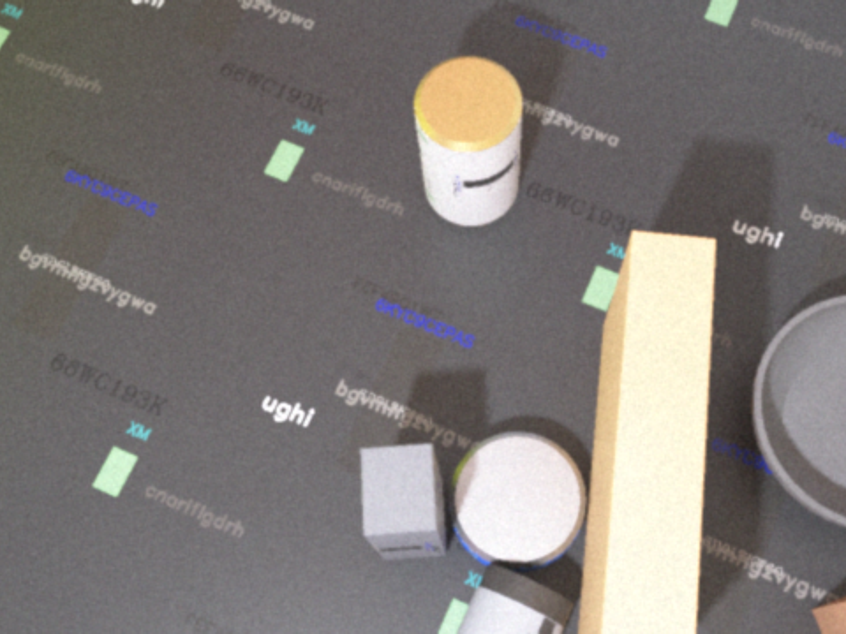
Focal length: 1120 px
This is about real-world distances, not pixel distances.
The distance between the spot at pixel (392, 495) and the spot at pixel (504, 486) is 11.0 cm.
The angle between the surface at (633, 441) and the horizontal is 0°.
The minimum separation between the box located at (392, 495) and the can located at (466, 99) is 18.0 cm.
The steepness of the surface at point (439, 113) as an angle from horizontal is 0°.
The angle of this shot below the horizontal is 71°.
